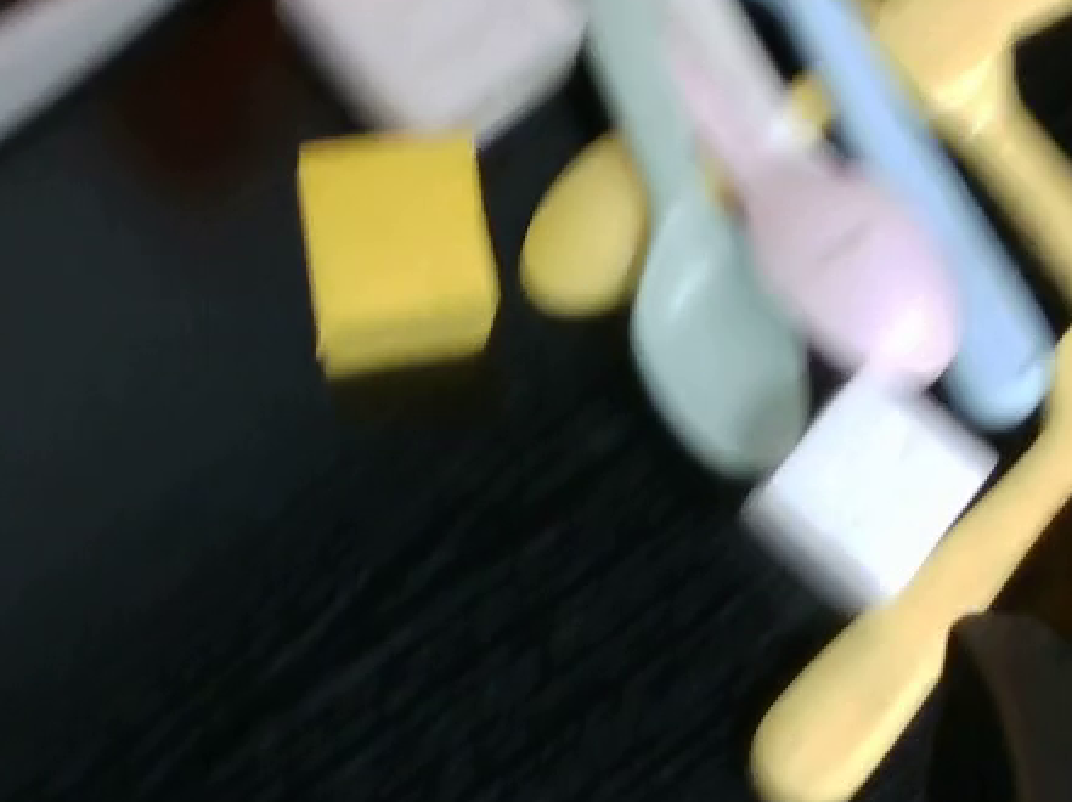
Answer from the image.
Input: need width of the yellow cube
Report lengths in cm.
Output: About 3.9 cm.
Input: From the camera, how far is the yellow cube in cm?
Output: About 31.1 cm.
